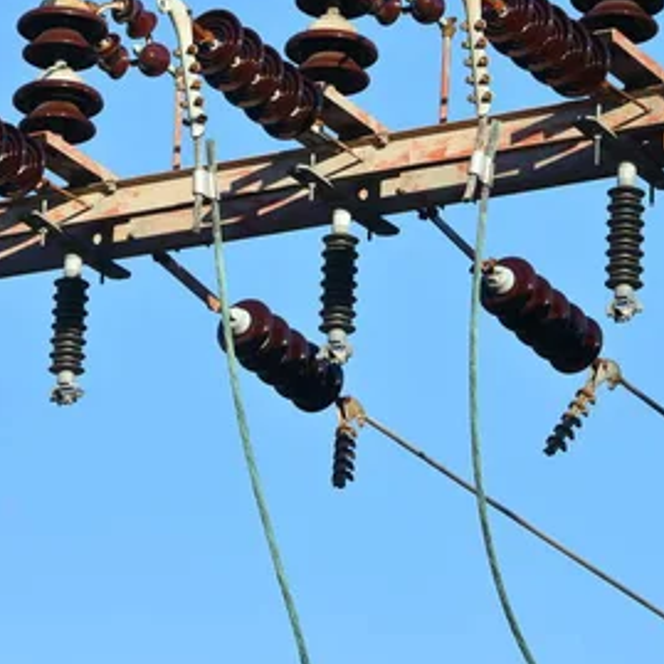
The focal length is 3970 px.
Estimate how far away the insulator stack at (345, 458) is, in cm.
1842.2
